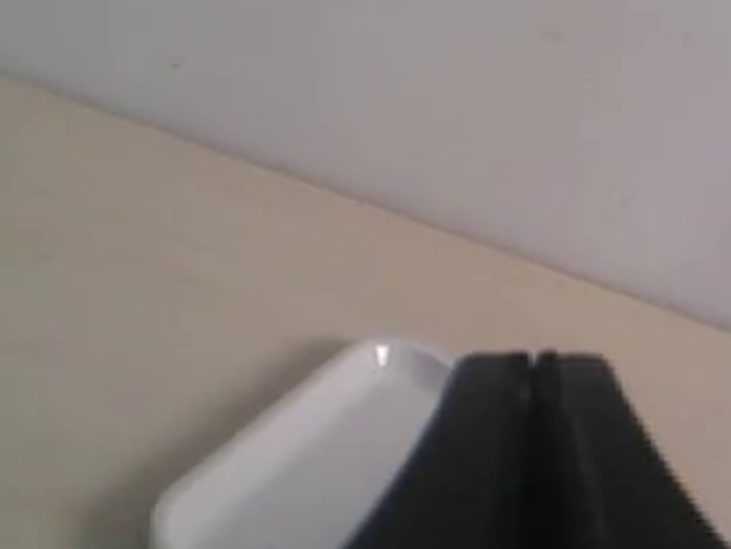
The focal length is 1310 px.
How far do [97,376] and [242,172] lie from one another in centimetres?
20.4

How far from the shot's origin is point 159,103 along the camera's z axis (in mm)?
697

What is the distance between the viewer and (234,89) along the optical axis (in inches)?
27.29

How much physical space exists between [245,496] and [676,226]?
0.344 meters

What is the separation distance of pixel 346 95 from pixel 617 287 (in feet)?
0.636

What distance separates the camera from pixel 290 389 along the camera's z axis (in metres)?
0.548

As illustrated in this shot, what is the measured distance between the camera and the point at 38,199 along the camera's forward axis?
0.597m

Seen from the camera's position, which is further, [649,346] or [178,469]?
[649,346]

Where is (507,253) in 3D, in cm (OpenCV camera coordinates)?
(7.7, -1.1, 72.5)

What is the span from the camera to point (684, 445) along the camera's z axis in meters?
0.622

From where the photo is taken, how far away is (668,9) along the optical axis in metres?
0.656

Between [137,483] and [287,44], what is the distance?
28.1cm

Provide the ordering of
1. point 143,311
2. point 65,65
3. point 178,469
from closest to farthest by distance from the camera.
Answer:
point 178,469, point 143,311, point 65,65

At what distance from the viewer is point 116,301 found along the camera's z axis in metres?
0.555

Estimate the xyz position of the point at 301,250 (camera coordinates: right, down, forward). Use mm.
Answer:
(-30, -12, 645)

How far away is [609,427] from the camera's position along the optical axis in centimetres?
10.1

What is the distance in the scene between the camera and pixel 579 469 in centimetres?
9.5

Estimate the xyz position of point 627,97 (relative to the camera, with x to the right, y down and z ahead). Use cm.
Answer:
(13.9, -9.3, 68.7)

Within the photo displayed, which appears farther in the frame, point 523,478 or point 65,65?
point 65,65

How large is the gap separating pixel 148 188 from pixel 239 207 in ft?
0.148

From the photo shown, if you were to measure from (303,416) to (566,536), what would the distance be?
0.435 meters

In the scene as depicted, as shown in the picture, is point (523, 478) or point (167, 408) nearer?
point (523, 478)

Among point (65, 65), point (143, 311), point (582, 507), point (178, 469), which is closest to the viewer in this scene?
point (582, 507)
